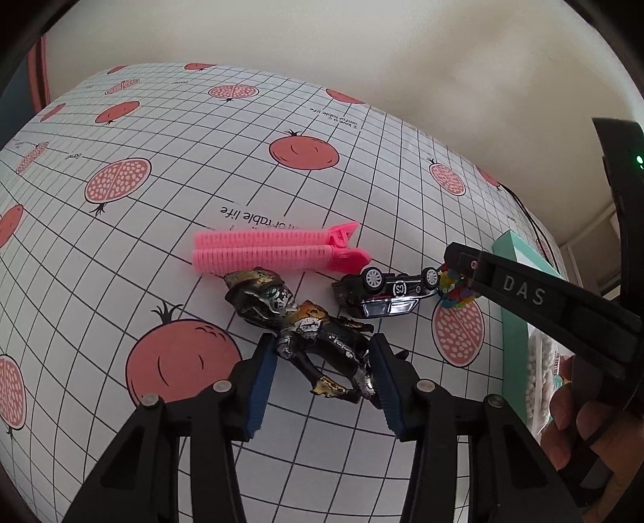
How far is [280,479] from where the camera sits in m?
0.099

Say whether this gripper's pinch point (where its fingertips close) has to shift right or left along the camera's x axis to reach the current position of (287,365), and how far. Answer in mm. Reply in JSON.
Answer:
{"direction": "left", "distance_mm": 19}

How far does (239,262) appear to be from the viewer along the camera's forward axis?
13.2 cm

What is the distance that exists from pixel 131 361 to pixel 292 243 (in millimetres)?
118

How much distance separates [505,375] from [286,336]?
200 millimetres

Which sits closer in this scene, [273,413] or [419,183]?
[273,413]

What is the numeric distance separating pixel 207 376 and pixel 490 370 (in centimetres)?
21.6

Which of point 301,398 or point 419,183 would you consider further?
point 419,183

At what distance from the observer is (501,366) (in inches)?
6.83

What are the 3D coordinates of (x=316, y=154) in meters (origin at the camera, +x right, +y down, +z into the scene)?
(-0.005, -0.123, 0.225)

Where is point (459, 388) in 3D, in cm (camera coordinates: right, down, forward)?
(10.4, 8.3, 15.3)

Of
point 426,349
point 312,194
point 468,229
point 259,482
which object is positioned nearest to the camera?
point 259,482

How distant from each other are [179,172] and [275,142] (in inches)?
3.91

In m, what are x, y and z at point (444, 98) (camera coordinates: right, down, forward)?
(0.223, -0.324, 0.319)

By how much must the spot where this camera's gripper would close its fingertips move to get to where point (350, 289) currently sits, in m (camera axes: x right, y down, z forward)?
(0.016, -0.028, 0.004)

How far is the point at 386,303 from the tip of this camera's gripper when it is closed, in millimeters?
43

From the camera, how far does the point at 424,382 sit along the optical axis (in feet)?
0.246

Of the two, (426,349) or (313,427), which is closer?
(313,427)

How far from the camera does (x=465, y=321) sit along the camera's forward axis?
0.599 ft

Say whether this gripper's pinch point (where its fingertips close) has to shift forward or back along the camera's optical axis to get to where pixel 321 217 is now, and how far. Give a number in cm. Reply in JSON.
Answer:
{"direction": "forward", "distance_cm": 5.7}

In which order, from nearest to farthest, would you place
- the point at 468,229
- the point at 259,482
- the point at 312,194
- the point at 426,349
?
the point at 259,482, the point at 426,349, the point at 312,194, the point at 468,229

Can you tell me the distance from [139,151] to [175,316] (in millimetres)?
180

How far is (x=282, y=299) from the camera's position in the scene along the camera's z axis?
0.382 ft

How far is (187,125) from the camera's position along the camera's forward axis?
20.3 centimetres

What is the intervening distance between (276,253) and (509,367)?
217 millimetres

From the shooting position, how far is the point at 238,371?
0.286 ft

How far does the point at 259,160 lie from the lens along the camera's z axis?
20.0 cm
